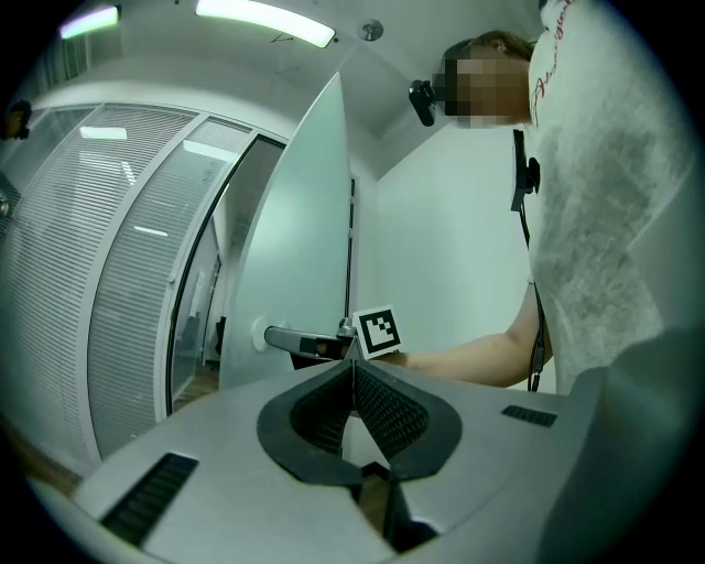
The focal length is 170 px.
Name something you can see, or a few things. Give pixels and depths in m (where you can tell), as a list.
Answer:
- handle [289, 340]: 0.209 m
- door [297, 221]

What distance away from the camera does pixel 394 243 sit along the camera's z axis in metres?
1.116

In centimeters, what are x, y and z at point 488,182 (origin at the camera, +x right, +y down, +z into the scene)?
(72.2, -52.8, 66.1)

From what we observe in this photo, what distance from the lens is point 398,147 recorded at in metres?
1.585

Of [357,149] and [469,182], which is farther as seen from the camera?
[357,149]

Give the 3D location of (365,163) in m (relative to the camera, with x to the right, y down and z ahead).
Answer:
(0.123, -1.169, 1.448)

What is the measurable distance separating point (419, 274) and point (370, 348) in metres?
0.809

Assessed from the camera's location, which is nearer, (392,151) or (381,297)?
(381,297)

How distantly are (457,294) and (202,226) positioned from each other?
125.3cm

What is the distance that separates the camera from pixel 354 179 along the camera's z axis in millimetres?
1272

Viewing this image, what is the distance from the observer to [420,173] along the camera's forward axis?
108.8cm

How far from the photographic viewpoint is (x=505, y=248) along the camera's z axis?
0.579m

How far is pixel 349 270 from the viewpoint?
0.992 metres

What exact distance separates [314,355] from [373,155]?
6.848 feet

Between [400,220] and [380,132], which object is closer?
[400,220]

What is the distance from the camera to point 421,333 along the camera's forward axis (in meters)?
0.816

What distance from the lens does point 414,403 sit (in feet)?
0.194

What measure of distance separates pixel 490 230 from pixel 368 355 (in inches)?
33.29
